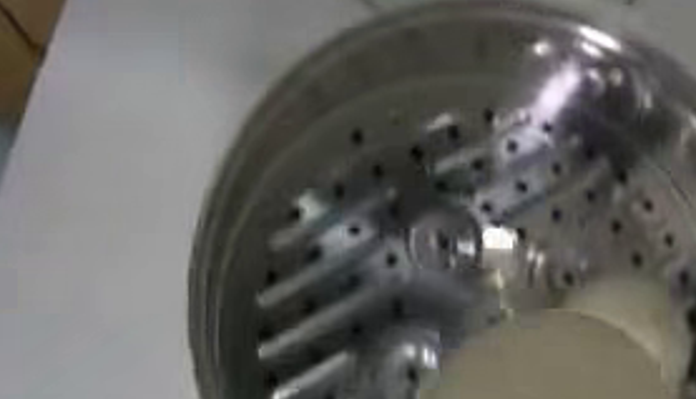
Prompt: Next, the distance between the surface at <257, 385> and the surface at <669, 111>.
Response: About 0.250 m.

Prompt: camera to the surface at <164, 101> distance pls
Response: About 0.613 m.

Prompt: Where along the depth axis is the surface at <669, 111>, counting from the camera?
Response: About 0.411 m.

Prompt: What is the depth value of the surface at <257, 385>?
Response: About 0.407 m.

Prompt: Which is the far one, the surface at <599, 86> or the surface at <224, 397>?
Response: The surface at <599, 86>.

